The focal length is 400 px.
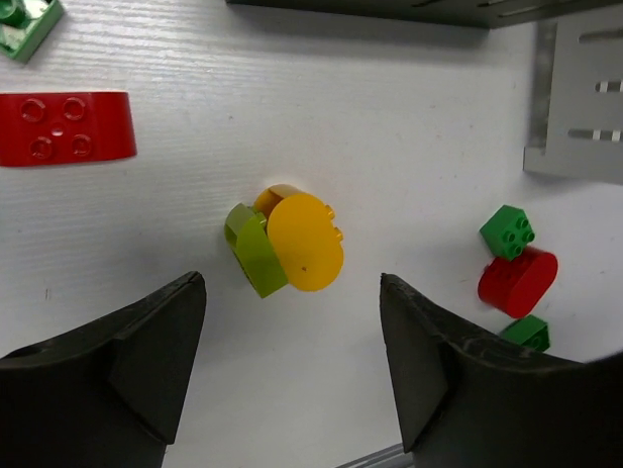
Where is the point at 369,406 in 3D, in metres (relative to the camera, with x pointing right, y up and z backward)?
(0.049, -0.148, -0.338)

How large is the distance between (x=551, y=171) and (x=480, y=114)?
0.243 ft

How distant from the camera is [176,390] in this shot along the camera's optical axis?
11.5 cm

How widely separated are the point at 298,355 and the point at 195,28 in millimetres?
221

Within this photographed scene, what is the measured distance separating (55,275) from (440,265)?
10.60 inches

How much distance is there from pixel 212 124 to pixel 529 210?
281 millimetres

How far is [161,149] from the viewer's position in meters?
0.214

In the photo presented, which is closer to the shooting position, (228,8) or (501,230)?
(228,8)

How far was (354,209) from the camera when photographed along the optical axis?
0.276 m

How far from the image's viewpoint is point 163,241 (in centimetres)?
22.9

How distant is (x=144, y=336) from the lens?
92mm

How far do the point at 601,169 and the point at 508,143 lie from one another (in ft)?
0.217

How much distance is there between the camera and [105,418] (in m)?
0.075

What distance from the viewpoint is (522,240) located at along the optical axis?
32.6 centimetres

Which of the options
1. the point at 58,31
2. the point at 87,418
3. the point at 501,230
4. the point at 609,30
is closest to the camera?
the point at 87,418

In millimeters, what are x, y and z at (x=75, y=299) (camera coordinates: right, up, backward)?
(-132, -37, -218)

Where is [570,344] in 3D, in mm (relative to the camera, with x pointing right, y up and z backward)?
(289, -123, -440)

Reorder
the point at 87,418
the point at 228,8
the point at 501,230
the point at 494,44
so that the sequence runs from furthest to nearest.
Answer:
the point at 501,230
the point at 494,44
the point at 228,8
the point at 87,418

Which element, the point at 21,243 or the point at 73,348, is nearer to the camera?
the point at 73,348

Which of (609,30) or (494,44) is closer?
(609,30)

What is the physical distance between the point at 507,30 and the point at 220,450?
1.213ft

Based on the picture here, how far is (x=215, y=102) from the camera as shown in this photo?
0.719ft

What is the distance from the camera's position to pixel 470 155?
11.95 inches
